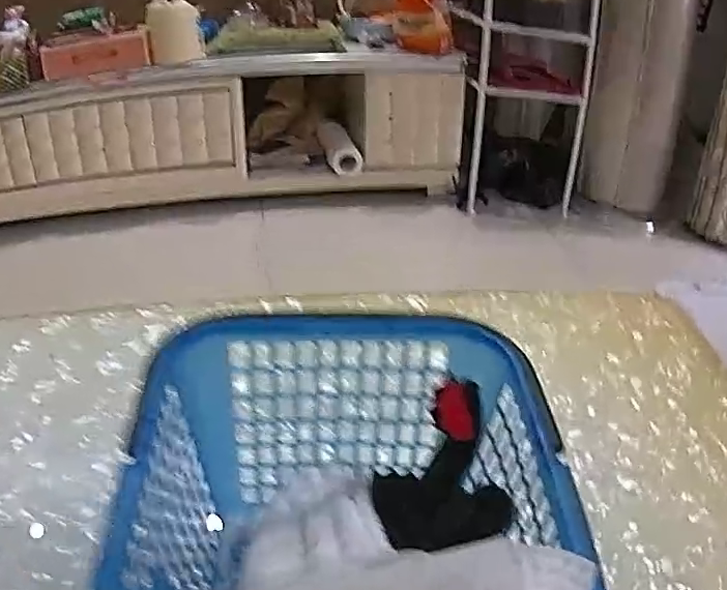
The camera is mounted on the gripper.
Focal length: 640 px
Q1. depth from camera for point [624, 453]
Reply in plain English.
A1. Point [624, 453] sits about 44.0 centimetres away.

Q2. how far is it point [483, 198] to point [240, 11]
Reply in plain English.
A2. I'd say 83.8 centimetres.

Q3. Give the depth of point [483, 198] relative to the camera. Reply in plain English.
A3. 182.1 centimetres, roughly.

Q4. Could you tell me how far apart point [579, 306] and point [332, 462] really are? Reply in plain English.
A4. Close to 34.2 centimetres.

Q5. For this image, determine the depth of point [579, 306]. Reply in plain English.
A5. Looks like 59.8 centimetres.

